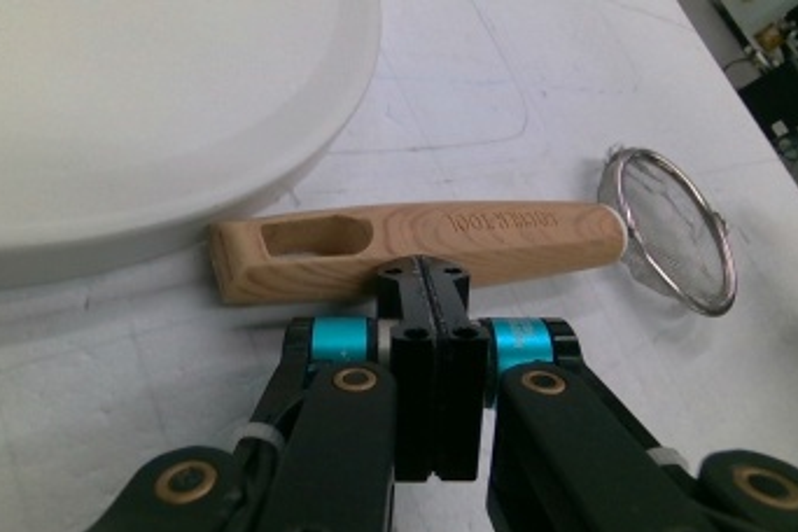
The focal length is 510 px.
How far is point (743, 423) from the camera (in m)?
0.188
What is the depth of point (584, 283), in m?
0.166
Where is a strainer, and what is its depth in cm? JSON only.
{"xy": [675, 257], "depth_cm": 20.8}
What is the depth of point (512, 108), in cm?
18.6
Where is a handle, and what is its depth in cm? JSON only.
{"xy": [276, 271], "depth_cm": 9.2}
